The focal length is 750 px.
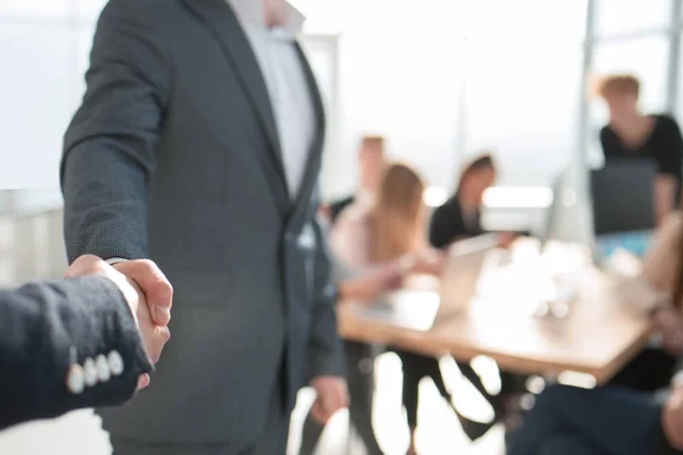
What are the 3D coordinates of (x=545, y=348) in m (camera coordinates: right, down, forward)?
(0.54, 0.32, 1.99)

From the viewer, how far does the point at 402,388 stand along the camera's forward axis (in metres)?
2.83

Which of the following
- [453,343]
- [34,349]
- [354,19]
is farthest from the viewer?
[453,343]

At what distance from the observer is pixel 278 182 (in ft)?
3.54

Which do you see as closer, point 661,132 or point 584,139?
point 661,132

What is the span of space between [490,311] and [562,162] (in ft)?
15.8

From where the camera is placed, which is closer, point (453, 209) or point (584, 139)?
point (453, 209)

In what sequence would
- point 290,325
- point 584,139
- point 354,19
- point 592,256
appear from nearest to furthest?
point 290,325, point 354,19, point 592,256, point 584,139

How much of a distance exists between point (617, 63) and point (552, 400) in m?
4.94

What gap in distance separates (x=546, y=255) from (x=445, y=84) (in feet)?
11.3

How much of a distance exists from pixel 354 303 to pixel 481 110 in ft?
17.4

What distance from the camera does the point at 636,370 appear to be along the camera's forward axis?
2.52 metres

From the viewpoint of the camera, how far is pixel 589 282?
10.5 feet

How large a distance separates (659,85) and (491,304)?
385 centimetres

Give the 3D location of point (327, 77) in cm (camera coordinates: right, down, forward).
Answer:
(-12, -128, 639)

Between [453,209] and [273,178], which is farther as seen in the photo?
[453,209]

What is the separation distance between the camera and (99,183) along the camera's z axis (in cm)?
79

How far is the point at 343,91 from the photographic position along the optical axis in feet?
22.4

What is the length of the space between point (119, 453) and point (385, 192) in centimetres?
212

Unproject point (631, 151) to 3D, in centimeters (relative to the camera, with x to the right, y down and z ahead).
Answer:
(144, -38, 372)

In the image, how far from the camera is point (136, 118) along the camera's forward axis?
89 cm

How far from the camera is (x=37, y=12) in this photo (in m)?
0.93

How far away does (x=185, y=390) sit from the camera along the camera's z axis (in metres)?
1.06
